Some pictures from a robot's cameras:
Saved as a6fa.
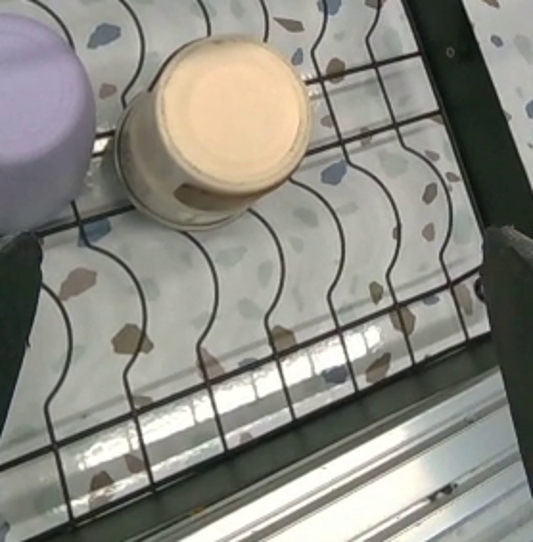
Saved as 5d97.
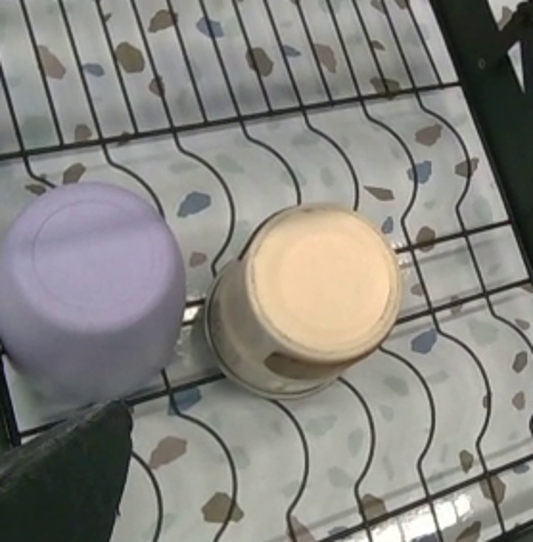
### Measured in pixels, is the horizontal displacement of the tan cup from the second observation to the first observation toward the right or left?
Left.

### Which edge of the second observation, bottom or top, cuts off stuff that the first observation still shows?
Bottom.

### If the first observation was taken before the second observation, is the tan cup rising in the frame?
No.

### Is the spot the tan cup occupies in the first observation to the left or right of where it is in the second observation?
Left.

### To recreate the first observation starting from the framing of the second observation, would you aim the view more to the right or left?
Right.

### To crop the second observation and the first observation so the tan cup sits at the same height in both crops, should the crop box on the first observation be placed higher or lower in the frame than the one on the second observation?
Higher.

